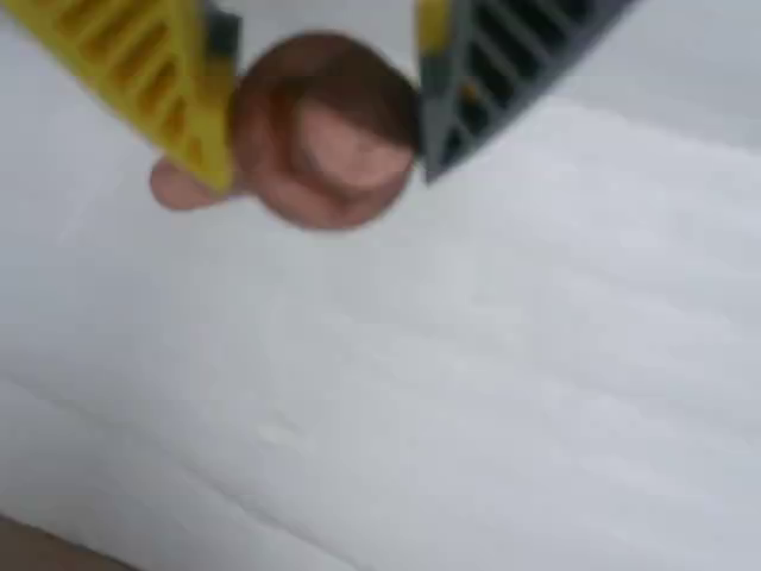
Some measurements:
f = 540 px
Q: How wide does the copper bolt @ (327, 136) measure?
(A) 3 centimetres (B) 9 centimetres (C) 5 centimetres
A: (A)
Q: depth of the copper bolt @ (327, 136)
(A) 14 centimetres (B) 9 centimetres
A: (B)
